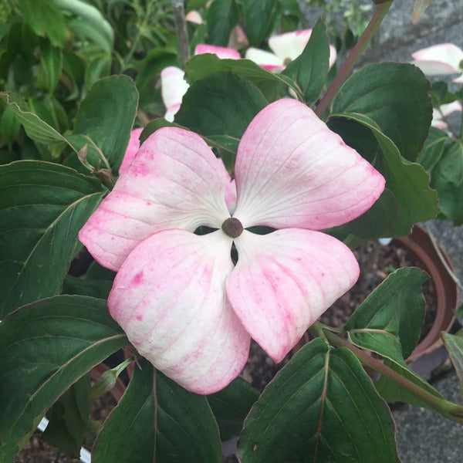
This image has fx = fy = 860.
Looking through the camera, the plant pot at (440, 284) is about 60.8 centimeters away.
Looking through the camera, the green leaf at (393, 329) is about 38.3 centimeters away.
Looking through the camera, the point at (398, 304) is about 39.1 centimeters away.
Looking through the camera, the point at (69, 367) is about 34.0 centimeters away.
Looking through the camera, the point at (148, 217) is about 31.3 centimeters away.
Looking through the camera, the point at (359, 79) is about 38.8 centimeters away.
